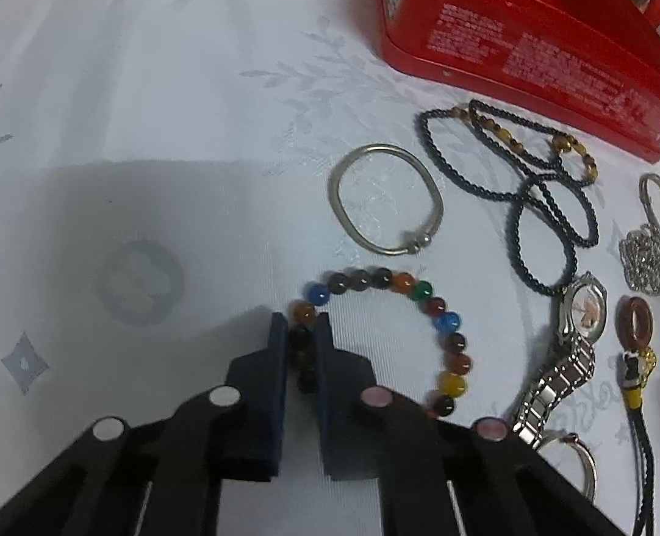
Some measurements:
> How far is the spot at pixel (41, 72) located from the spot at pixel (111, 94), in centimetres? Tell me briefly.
My estimate is 6.2 cm.
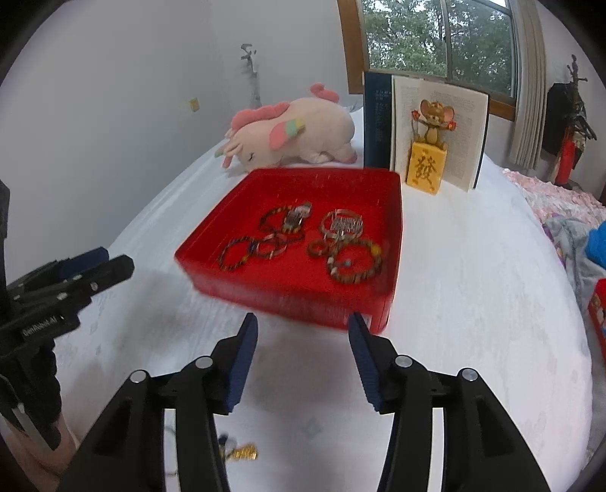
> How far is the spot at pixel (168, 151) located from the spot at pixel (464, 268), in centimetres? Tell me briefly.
My estimate is 152.8 cm.
